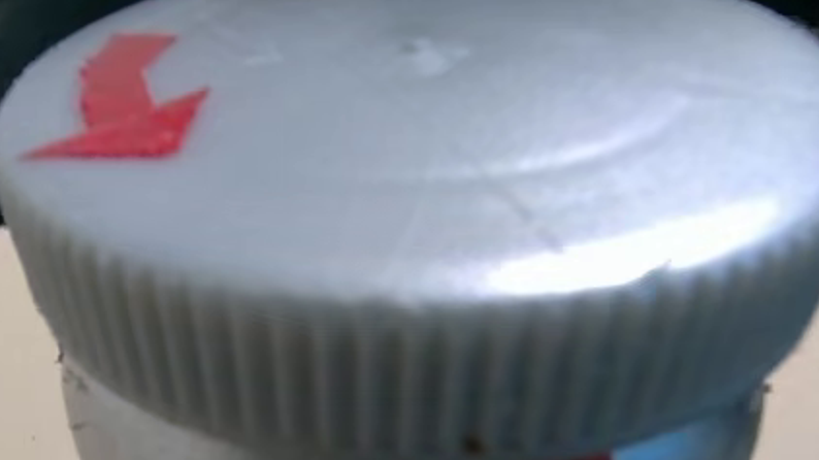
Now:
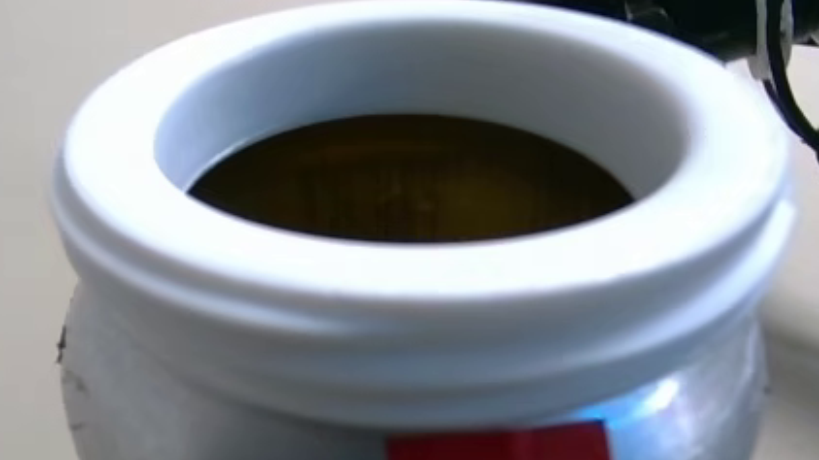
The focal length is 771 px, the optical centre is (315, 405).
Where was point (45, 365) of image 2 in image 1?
out of view
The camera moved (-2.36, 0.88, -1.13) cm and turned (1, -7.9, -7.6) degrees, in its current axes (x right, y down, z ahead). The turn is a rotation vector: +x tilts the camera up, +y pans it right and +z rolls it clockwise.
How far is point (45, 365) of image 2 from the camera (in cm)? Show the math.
Match in image 1: out of view, so can't triangulate
Depth by eye ≈ 31.2 cm
